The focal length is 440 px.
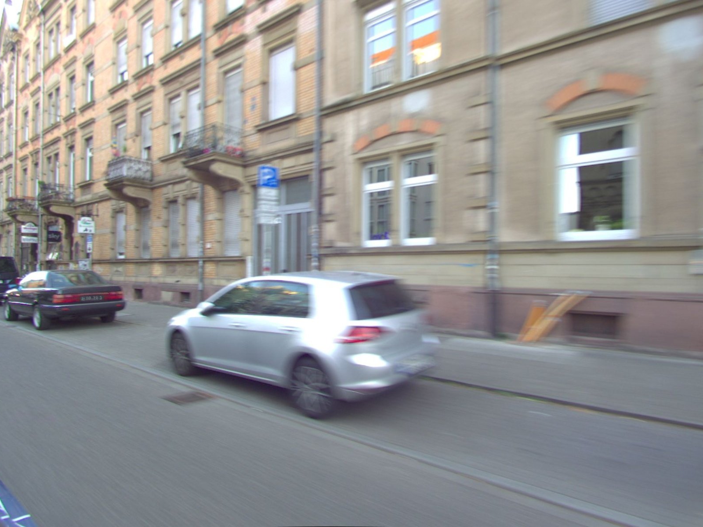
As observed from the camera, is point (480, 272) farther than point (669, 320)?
Yes

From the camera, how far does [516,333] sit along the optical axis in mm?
7906

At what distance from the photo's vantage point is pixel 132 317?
41.0 ft

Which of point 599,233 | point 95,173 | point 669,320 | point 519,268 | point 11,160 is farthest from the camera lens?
point 11,160

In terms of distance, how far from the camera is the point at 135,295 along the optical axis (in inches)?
669

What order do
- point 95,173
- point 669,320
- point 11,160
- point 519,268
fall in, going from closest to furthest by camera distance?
point 669,320 → point 519,268 → point 95,173 → point 11,160

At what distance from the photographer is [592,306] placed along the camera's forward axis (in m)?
7.20

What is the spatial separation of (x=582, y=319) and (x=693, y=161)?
2.71 m

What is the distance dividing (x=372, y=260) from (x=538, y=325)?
3.60 m

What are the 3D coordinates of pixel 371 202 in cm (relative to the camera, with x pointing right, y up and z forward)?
(46, 141, 1044)

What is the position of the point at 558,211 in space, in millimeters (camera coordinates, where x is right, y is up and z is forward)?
(3558, 865, 7693)

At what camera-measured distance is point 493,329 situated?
26.2ft

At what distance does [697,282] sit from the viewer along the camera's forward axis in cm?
646

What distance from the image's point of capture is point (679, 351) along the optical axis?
6.53m

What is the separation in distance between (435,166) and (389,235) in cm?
180

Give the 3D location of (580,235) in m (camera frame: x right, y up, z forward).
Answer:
(3.84, 0.46, 7.54)

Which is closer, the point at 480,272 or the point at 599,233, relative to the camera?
the point at 599,233

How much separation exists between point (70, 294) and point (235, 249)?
467cm

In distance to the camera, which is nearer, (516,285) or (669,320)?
(669,320)

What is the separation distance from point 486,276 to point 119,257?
16391 millimetres

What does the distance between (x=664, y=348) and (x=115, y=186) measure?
54.8ft

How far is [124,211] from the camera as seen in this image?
17.7m

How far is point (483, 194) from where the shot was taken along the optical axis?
27.1 ft
